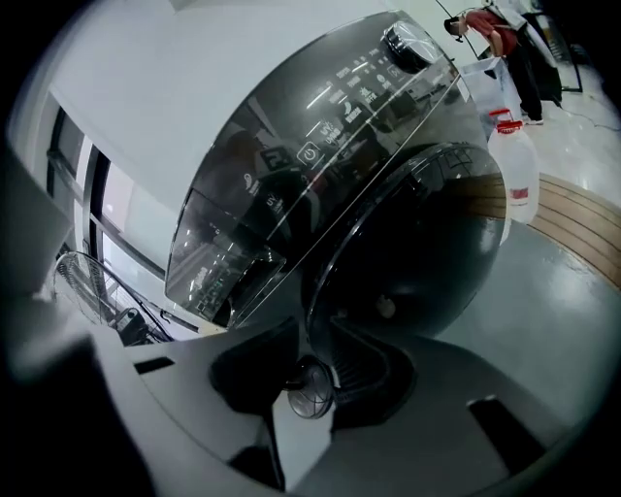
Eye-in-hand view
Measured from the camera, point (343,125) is 10.1 cm away.
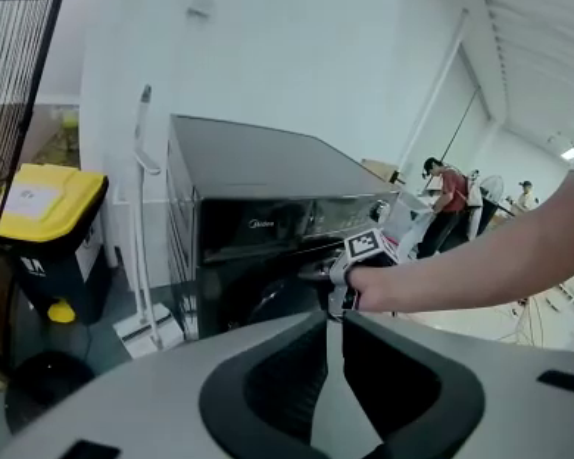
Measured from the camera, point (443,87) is 182.5 cm away.
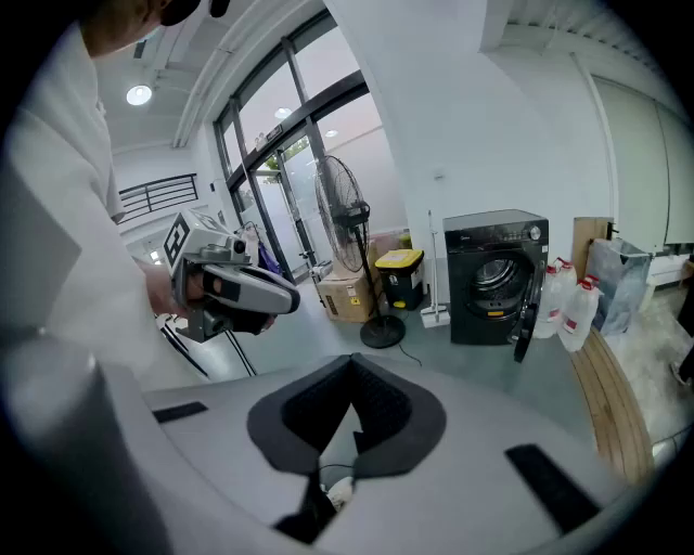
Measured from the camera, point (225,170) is 274.3 cm away.
